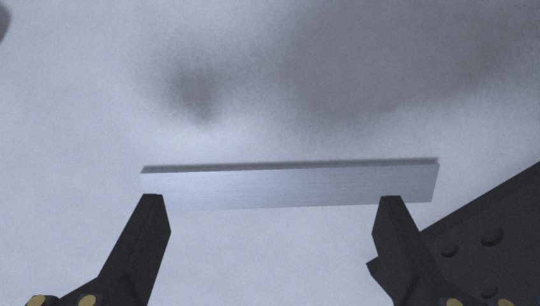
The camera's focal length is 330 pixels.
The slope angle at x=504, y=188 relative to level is 90 degrees.
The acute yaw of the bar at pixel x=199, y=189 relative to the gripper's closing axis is 0 degrees.
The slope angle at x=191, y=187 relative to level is 0 degrees.
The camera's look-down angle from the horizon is 65 degrees.
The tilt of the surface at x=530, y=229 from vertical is 90 degrees.
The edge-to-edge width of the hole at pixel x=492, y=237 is 2 cm.
